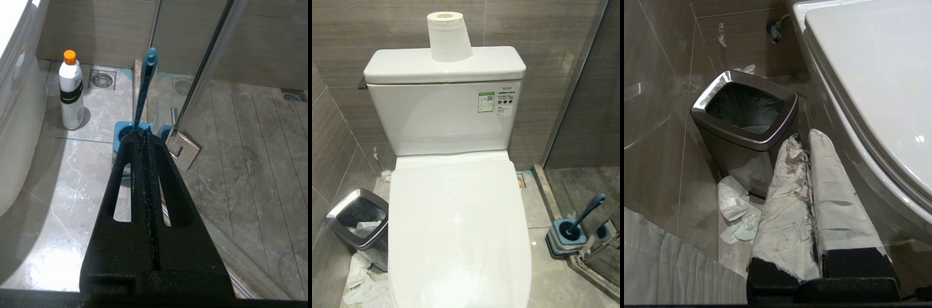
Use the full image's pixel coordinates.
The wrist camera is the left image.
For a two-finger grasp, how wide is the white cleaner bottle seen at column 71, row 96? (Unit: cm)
7.3 cm wide.

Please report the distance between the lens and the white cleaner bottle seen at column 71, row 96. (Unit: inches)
30.8 in or so.

